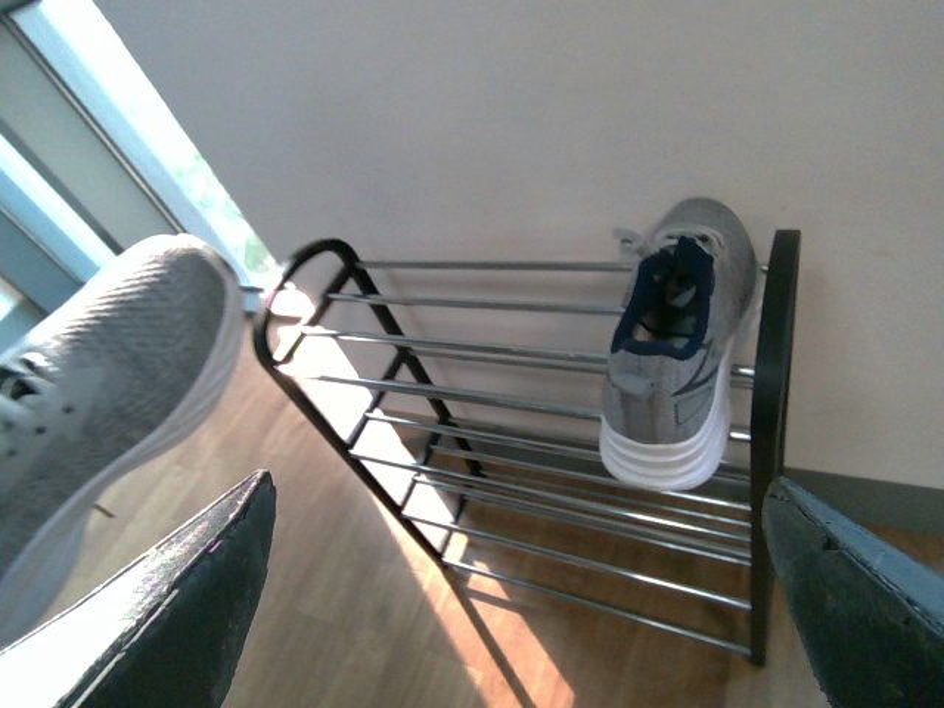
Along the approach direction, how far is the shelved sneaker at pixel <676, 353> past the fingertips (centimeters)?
21.9 cm.
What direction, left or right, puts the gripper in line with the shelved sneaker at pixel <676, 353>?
Right.
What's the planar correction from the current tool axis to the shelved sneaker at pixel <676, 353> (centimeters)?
Right: 10.8 cm and down: 9.5 cm.
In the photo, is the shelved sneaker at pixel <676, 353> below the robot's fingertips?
No.
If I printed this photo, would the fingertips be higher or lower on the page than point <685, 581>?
Higher.
